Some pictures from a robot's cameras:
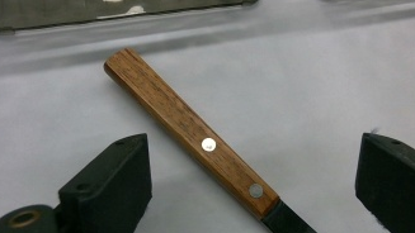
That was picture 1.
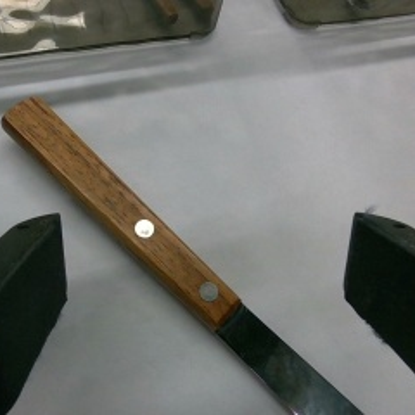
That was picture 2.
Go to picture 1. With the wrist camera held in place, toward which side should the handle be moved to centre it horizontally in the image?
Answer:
Right.
